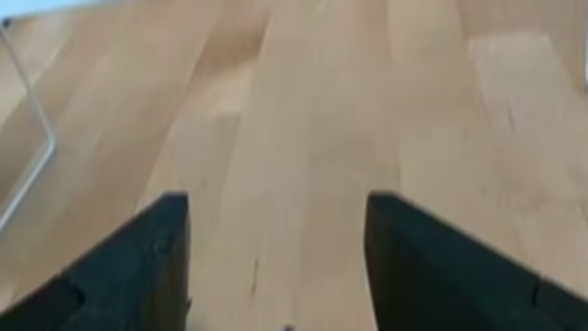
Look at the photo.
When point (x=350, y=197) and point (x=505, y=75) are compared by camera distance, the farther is point (x=505, y=75).
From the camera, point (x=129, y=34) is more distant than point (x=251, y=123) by 16 centimetres.
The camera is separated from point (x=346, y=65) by 45 centimetres.
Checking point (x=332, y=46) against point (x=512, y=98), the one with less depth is point (x=512, y=98).
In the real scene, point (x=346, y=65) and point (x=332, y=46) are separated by 3 centimetres, point to point.
